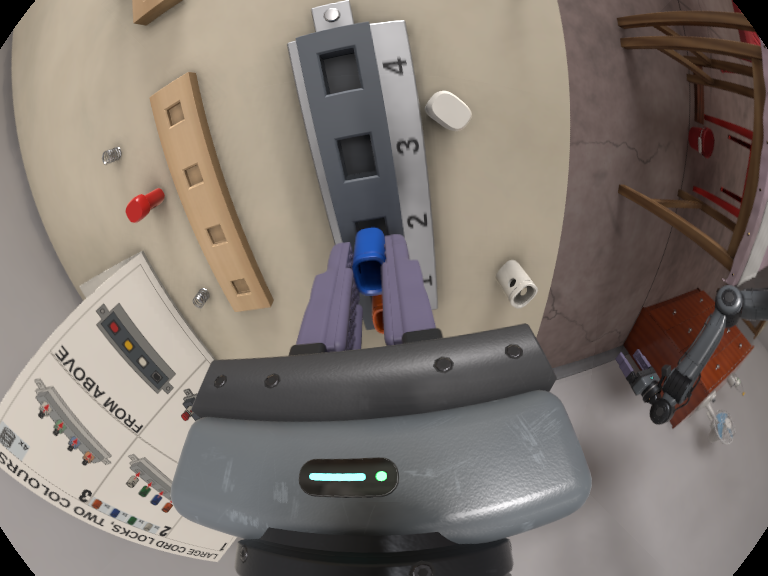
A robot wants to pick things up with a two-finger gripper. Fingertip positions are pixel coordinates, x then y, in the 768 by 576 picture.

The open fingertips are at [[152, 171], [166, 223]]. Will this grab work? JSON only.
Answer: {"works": true}

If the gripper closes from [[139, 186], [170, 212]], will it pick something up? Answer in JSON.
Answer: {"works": true}

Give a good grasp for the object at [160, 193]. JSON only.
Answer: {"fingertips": [[145, 178], [163, 220]]}

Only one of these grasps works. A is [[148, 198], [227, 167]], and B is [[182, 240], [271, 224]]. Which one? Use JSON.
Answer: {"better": "B", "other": "blocked"}

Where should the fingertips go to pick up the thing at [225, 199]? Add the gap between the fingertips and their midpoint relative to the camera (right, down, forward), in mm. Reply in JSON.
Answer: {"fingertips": [[181, 214], [242, 191]], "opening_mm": 63, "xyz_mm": [-133, -64, 171]}

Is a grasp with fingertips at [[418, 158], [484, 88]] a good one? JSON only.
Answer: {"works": true}

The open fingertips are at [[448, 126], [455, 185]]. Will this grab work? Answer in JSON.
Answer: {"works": false, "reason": "finger_hits_object"}

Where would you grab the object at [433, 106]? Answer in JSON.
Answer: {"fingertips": [[419, 134], [460, 88]]}

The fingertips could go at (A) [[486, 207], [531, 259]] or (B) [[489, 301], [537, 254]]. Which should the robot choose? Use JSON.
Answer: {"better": "B", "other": "slips"}

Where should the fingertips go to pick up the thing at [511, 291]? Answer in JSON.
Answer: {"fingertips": [[491, 295], [530, 256]]}

